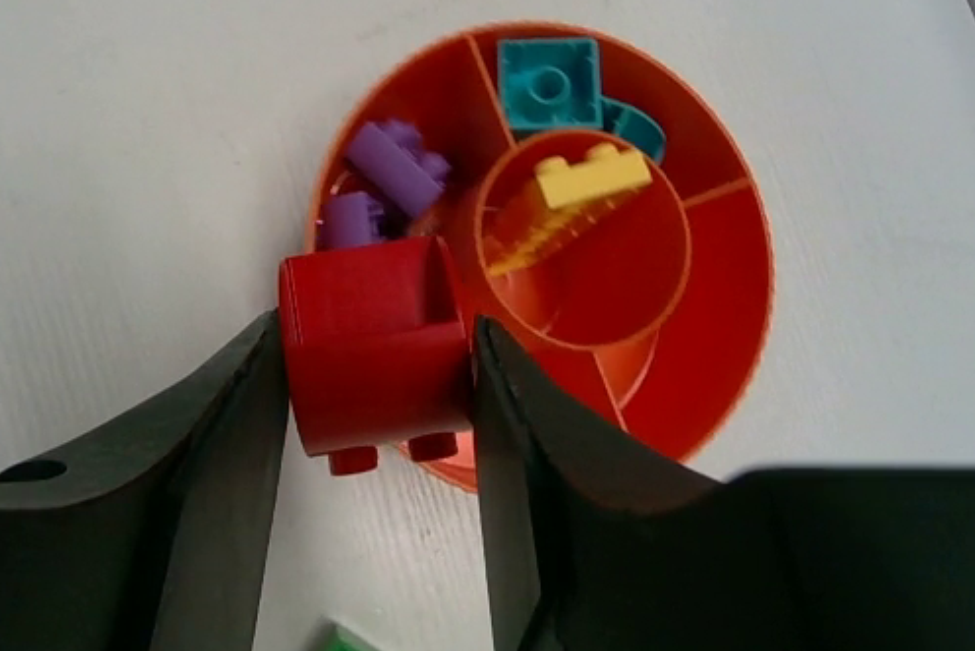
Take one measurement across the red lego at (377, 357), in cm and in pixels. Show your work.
Actual size ≈ 3.7 cm
Endpoints: (361, 247), (390, 442)
Size in pixels = sqrt((390 - 361)^2 + (442 - 247)^2) = 197 px
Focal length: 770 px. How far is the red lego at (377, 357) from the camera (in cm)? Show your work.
Distance = focal length * actual size / size in pixels = 770 * 3.7 / 197 = 14.5 cm
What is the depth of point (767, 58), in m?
0.37
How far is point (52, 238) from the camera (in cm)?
29.8
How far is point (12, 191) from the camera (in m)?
0.30
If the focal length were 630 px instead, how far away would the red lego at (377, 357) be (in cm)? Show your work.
Distance = focal length * actual size / size in pixels = 630 * 3.7 / 197 = 11.8 cm
